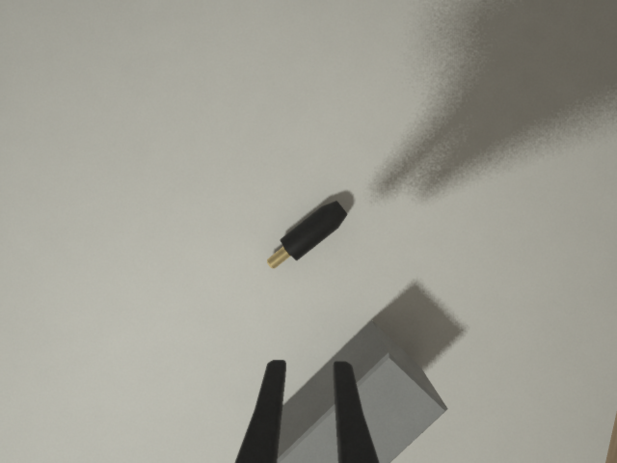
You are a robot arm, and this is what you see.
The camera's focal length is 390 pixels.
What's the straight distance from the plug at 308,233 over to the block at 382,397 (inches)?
2.8in
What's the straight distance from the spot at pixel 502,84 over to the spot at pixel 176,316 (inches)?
7.2in
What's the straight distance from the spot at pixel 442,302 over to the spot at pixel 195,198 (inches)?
5.0in
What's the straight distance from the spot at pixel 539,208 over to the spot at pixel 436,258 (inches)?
2.1in
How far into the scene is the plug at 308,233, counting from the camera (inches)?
6.7in
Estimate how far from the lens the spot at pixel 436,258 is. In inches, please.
7.3in
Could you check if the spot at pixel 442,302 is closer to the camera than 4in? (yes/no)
no
